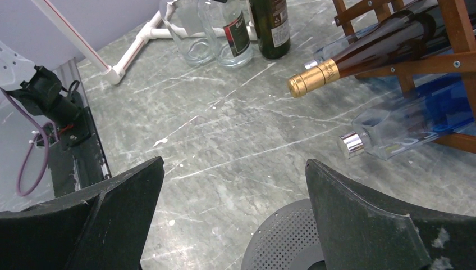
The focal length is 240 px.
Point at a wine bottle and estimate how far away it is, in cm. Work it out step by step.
Position in the image: (408, 121)
Opposite edges: (395, 99), (413, 147)
Apparent size = √((413 - 395)² + (147 - 99)²) = 51 px
Actual size ≈ 6.7 cm
Depth = focal length · actual size / apparent size = 240 · 6.7 / 51 = 31.5 cm
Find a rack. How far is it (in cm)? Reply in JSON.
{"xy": [458, 62], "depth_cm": 26.1}
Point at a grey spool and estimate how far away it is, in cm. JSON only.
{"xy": [283, 248], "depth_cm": 29.0}
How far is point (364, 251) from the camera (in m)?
0.077
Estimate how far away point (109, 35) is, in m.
0.803
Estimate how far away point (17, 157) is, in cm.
59.9
